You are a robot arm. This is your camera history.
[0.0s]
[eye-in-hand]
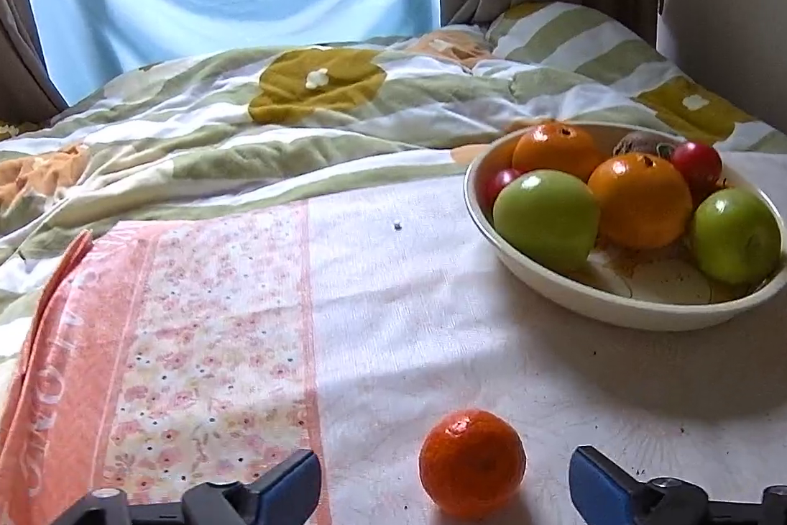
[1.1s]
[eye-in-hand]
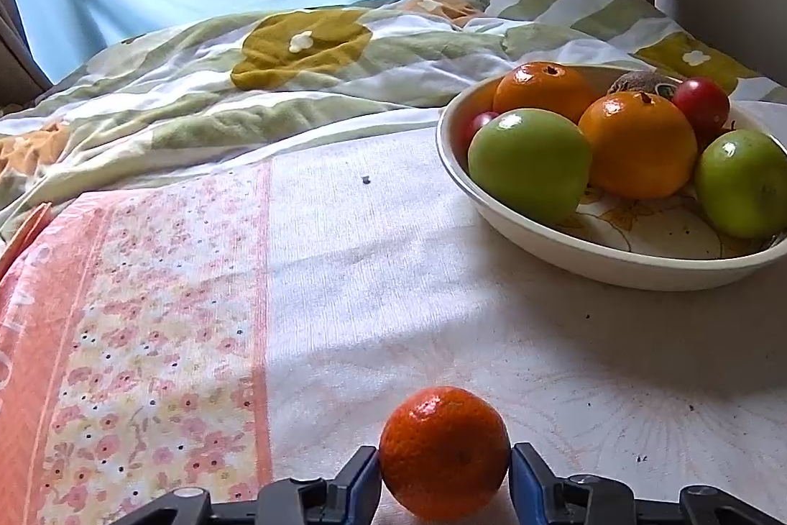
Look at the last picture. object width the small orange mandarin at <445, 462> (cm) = 4
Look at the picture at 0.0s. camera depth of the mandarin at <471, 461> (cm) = 18
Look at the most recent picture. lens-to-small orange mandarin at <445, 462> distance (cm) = 13
